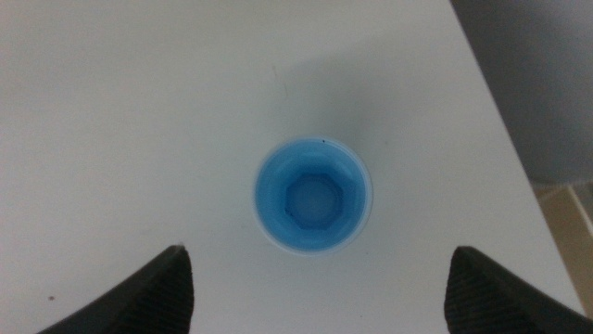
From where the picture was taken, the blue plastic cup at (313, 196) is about 31.7 cm away.
